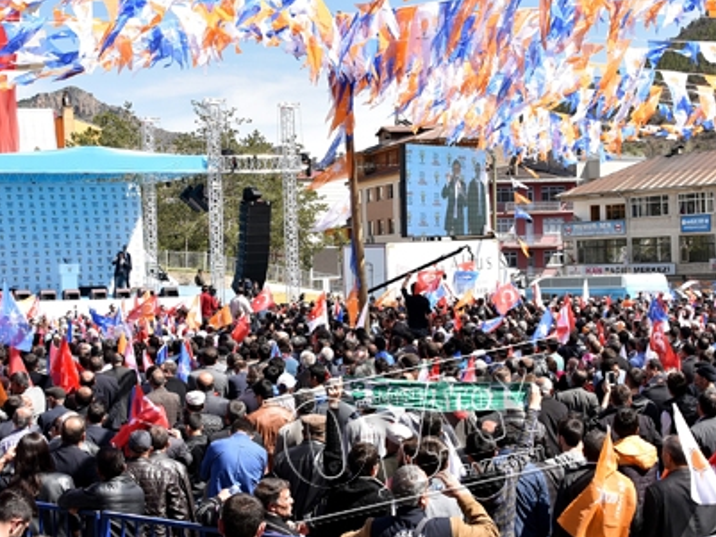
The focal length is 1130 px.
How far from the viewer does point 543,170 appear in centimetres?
7095

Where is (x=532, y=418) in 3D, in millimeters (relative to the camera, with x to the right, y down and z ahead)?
(1164, 999, 7466)

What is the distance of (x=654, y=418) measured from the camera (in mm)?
8525

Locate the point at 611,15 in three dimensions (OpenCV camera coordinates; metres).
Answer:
(2.75, -2.75, 12.10)

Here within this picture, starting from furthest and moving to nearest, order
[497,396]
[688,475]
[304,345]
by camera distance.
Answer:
[304,345] → [497,396] → [688,475]

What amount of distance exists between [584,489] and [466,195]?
34.6 m

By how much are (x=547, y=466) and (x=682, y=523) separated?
87cm

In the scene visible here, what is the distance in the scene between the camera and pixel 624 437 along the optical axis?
6282 millimetres

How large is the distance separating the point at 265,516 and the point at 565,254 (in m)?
56.4

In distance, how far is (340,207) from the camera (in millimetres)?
50268

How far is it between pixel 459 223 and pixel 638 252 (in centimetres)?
2011

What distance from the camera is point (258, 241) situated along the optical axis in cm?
3160

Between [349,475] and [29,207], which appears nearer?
[349,475]

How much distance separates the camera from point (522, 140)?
2087 centimetres

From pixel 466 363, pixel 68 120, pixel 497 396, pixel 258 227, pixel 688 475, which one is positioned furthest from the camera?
pixel 68 120

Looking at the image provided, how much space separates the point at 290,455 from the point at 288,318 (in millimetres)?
13814

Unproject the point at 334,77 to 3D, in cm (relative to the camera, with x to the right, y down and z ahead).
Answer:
(-30, -249, 1475)

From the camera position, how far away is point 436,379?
28.2ft

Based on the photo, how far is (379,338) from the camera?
13610 millimetres

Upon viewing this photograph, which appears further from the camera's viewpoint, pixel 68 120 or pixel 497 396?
pixel 68 120

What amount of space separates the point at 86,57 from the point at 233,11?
5.64 ft

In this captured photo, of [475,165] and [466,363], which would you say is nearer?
[466,363]

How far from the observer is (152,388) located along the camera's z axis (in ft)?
31.6
